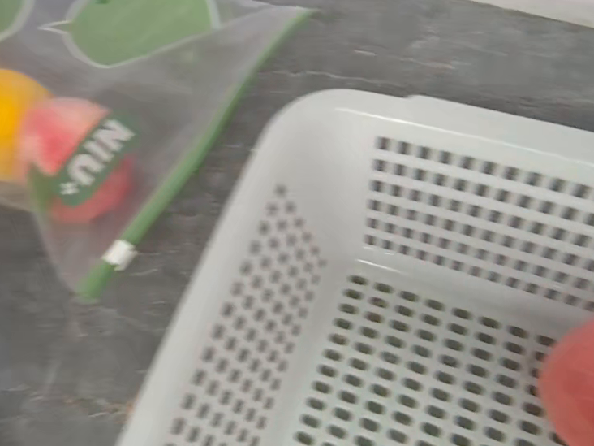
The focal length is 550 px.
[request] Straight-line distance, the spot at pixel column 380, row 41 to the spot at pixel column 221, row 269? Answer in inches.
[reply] 10.4 in
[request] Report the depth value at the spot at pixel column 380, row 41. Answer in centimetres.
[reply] 43.9 cm
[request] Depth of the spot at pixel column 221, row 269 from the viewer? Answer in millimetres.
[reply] 244 mm
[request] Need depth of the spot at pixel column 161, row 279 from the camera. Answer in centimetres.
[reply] 36.1 cm
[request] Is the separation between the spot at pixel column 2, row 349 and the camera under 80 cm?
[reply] yes
